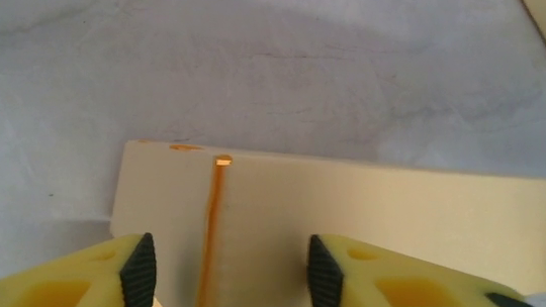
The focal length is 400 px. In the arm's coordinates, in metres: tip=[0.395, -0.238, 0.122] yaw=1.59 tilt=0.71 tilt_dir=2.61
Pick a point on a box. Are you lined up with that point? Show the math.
Box: pixel (365, 210)
Spot straight below the gripper: (231, 255)
Gap right in the picture ≈ 0.039 m
Gap up in the picture ≈ 0.008 m
Picture right, in the arm's axes = (cos(yaw), sin(yaw)) = (cos(1.59), sin(1.59)) = (-0.019, 1.000)
Picture up, in the arm's axes = (-sin(yaw), cos(yaw)) = (-1.000, -0.019)
Move = gap right · picture right + gap up · picture up = 0.039 · (-0.019, 1.000) + 0.008 · (-1.000, -0.019) = (-0.009, 0.039) m
New position = tip + move = (0.395, -0.238) + (-0.009, 0.039) = (0.386, -0.199) m
Length of the move = √((-0.009)² + 0.039²) = 0.040 m
Lined up (within 0.02 m)? 0.040 ≥ 0.02, so no
